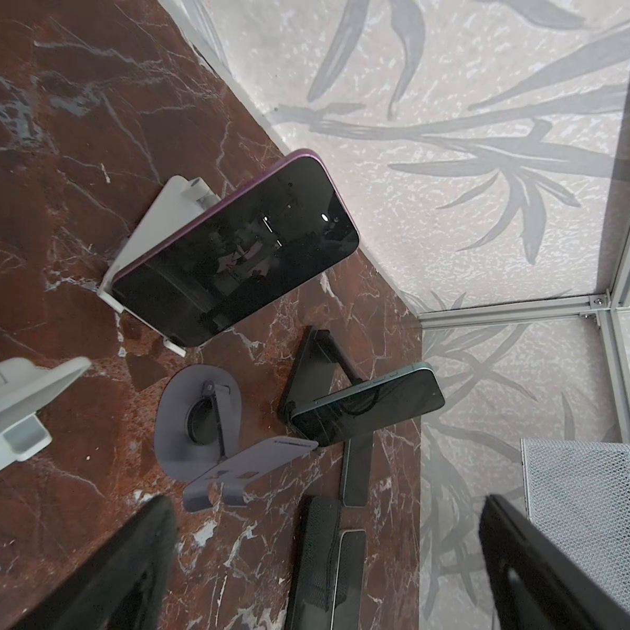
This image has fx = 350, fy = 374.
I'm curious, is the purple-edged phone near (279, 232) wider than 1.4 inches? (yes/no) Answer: Yes.
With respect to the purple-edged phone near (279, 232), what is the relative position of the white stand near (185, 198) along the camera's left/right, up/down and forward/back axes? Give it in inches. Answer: 3.3 inches left / 1.6 inches up / 2.7 inches forward.
